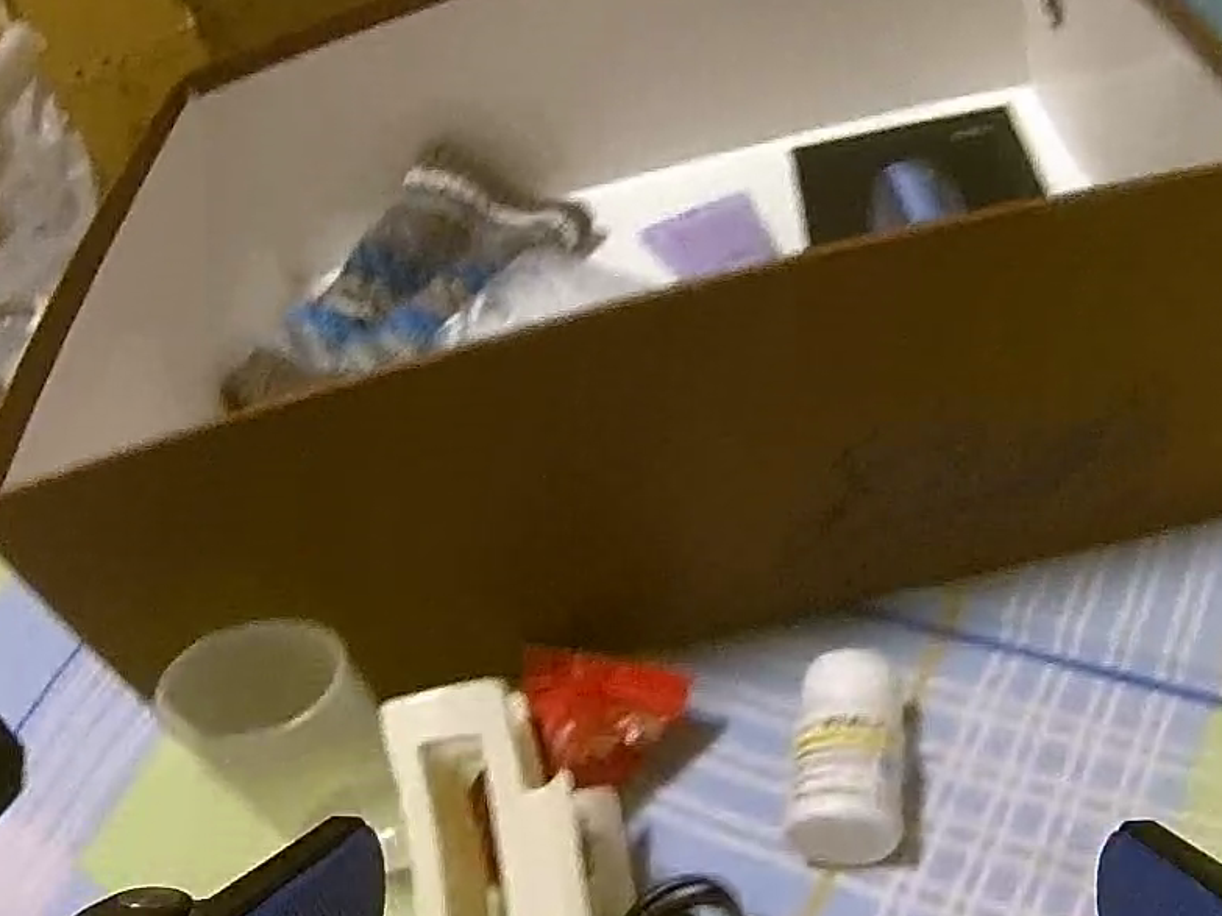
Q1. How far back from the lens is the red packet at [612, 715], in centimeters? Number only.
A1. 29.1

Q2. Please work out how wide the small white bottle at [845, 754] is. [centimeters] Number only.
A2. 3.0

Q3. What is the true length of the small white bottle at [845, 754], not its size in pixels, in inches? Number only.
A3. 2.1

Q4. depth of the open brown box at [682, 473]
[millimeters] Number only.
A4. 272

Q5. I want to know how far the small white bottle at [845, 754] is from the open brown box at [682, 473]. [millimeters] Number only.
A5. 75

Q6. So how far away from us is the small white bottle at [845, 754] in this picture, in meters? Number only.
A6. 0.266

